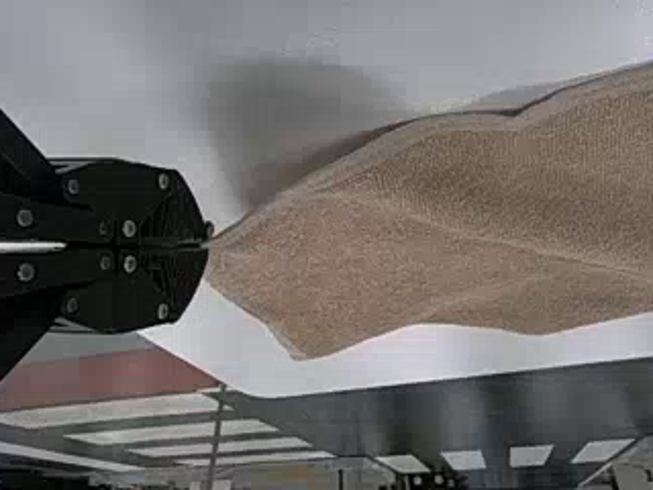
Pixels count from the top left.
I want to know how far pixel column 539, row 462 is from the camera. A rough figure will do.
686 cm.
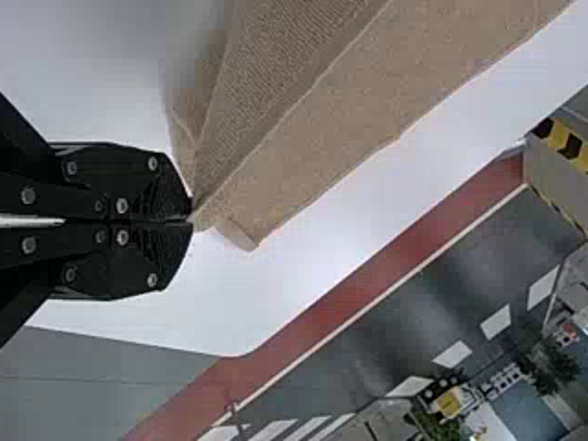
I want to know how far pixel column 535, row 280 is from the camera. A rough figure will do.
554 cm.
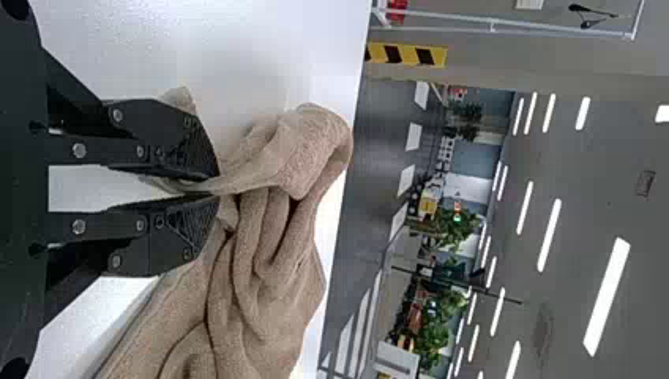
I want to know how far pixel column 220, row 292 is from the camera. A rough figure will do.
29 cm.
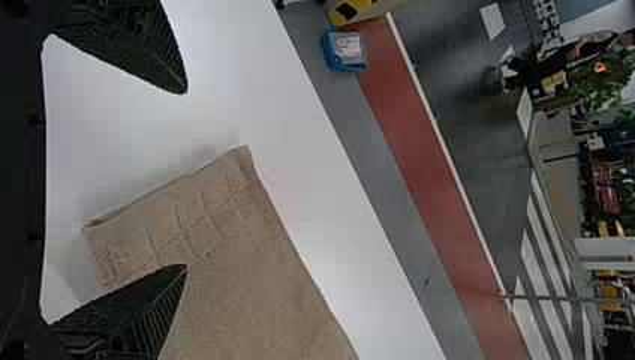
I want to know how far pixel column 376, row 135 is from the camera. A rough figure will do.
212 cm.
